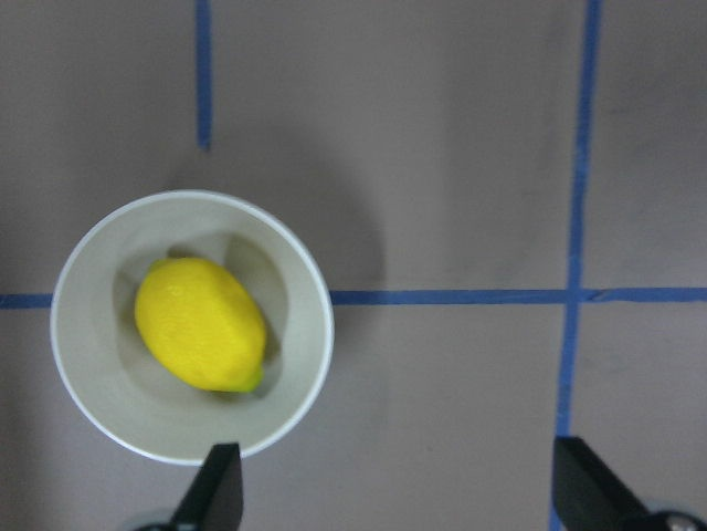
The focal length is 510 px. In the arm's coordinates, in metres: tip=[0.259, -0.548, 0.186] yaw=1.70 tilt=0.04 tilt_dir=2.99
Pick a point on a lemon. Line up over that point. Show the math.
Lemon: at (200, 323)
Spot straight below the gripper: (371, 329)
Offset right in the picture ~ -0.099 m
Offset up in the picture ~ 0.017 m
Picture right, in the arm's axes = (cos(yaw), sin(yaw)) = (cos(1.70), sin(1.70)) = (-0.129, 0.992)
Picture up, in the arm's axes = (-sin(yaw), cos(yaw)) = (-0.992, -0.129)
Move = offset right * picture right + offset up * picture up = -0.099 * (-0.129, 0.992) + 0.017 * (-0.992, -0.129) = (-0.004, -0.100) m
Goal = tip + move = (0.259, -0.548) + (-0.004, -0.100) = (0.255, -0.648) m
Length of the move = sqrt((-0.004)**2 + (-0.100)**2) = 0.100 m
Already lined up (within 0.02 m)? 0.100 >= 0.02, so no
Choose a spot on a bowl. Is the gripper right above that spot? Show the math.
Bowl: at (170, 420)
Spot straight below the gripper: (371, 329)
Offset right in the picture ~ -0.125 m
Offset up in the picture ~ -0.044 m
Picture right, in the arm's axes = (cos(yaw), sin(yaw)) = (cos(1.70), sin(1.70)) = (-0.129, 0.992)
Picture up, in the arm's axes = (-sin(yaw), cos(yaw)) = (-0.992, -0.129)
Move = offset right * picture right + offset up * picture up = -0.125 * (-0.129, 0.992) + (-0.044) * (-0.992, -0.129) = (0.060, -0.118) m
Goal = tip + move = (0.259, -0.548) + (0.060, -0.118) = (0.319, -0.666) m
Length of the move = sqrt(0.060**2 + (-0.118)**2) = 0.132 m
Lined up (within 0.02 m)? 0.132 >= 0.02, so no
